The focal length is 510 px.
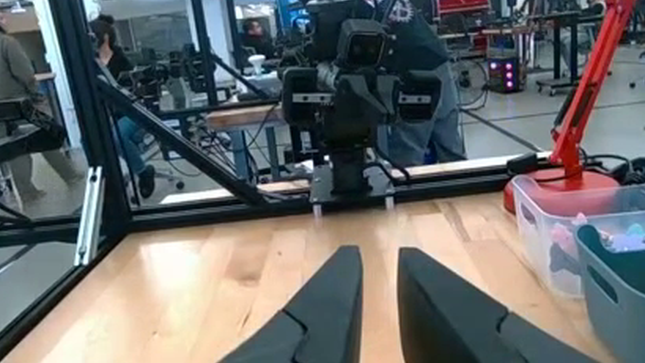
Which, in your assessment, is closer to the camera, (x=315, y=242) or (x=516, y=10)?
(x=315, y=242)

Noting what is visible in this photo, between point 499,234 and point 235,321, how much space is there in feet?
1.076

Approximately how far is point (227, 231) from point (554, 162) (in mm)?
475

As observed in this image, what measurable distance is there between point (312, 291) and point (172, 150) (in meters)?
0.719

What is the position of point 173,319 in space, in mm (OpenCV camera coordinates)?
(-150, 140, 520)

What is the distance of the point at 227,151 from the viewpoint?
2.233 meters

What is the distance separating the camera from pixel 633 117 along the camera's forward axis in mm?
4458

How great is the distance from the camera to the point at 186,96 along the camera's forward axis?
235.3 cm

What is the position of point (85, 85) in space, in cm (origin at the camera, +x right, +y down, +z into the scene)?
(-33.6, -13.6, 73.2)

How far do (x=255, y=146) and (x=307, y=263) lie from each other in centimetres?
163.9

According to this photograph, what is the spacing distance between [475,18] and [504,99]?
86.2 centimetres

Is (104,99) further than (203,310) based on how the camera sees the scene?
Yes

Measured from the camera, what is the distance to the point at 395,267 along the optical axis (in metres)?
0.566

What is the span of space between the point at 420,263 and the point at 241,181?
2.284ft

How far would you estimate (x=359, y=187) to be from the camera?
0.777 meters

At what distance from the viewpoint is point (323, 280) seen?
8.6 cm

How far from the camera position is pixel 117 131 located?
0.775 m

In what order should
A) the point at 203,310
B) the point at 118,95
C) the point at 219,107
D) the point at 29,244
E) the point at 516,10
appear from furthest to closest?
the point at 516,10 → the point at 219,107 → the point at 29,244 → the point at 118,95 → the point at 203,310

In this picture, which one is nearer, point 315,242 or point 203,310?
point 203,310

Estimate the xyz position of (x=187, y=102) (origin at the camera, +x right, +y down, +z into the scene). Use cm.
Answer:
(-60.6, -35.6, 232.7)

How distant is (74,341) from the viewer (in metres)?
0.506

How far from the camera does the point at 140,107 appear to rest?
756mm

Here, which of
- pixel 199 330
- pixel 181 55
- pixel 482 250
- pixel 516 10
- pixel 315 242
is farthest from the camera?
pixel 516 10
